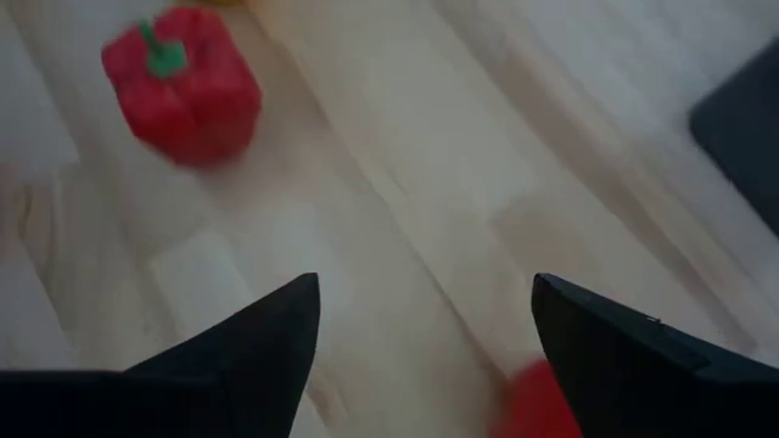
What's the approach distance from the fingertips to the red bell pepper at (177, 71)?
around 9.9 cm
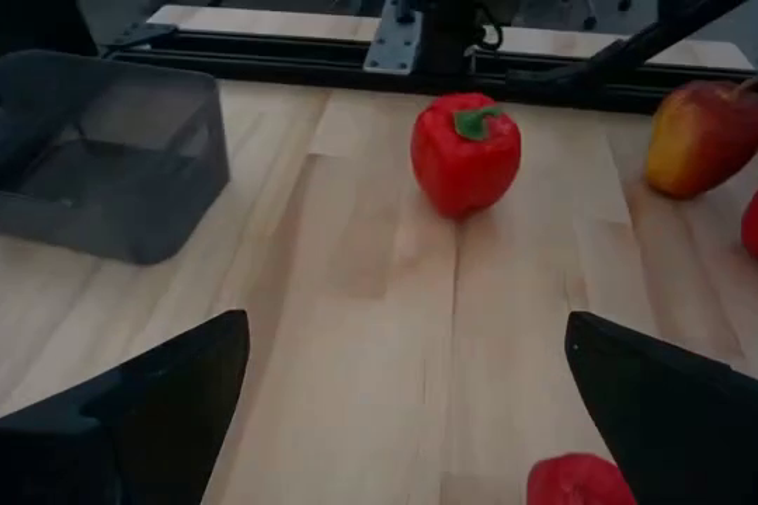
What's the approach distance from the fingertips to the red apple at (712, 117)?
around 24.8 cm
